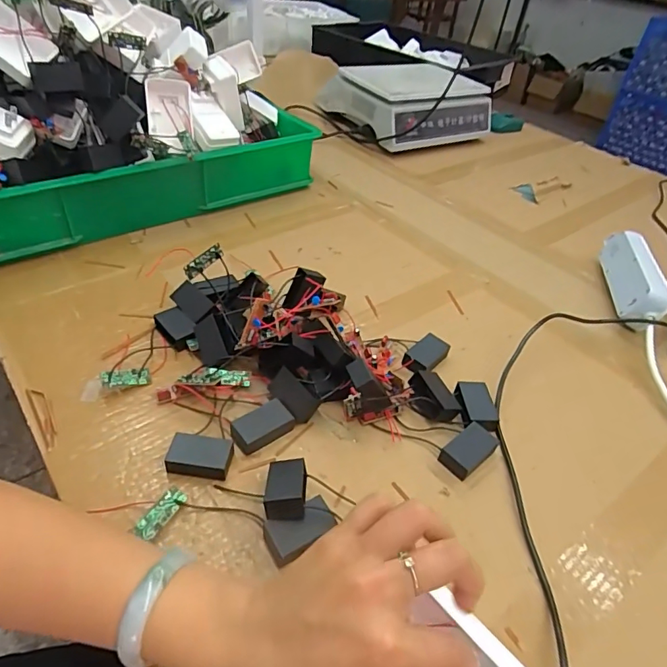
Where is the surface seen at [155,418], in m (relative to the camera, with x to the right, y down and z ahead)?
(-0.160, 0.076, 0.426)

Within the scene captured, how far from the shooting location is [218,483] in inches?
15.12

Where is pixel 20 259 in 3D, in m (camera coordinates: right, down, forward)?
(-0.370, -0.088, 0.564)

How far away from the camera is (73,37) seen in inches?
20.54

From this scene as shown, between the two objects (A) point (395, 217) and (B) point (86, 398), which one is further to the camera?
(A) point (395, 217)

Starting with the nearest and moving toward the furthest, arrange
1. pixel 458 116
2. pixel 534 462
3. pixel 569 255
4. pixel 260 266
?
pixel 534 462 → pixel 260 266 → pixel 569 255 → pixel 458 116

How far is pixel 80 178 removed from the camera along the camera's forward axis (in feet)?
1.837

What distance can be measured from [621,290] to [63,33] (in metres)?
0.719

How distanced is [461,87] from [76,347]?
2.936 feet

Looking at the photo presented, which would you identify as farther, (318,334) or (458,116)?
(458,116)

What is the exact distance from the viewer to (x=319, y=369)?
18.47 inches

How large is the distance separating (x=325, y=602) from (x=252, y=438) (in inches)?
7.41

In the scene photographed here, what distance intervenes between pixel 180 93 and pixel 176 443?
47.7cm

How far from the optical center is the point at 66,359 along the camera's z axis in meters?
0.464

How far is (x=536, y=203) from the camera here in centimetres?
85.2

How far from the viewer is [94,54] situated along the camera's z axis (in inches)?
22.69

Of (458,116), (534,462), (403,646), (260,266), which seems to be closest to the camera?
(403,646)

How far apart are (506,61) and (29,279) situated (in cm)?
130.5

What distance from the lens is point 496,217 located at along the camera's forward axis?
80.4 centimetres

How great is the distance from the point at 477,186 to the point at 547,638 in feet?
2.488

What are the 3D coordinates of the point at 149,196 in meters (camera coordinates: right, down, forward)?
(-0.240, -0.178, 0.621)

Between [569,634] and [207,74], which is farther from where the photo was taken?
[207,74]

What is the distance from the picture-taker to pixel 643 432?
1.544 ft
